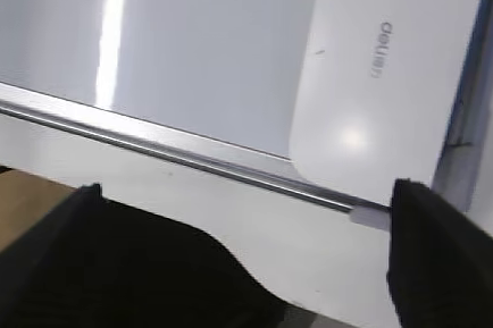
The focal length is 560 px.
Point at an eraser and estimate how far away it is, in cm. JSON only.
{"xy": [390, 42], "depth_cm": 22.4}
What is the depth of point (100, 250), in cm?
11.6
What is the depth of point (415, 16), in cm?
21.9
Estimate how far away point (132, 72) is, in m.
0.30
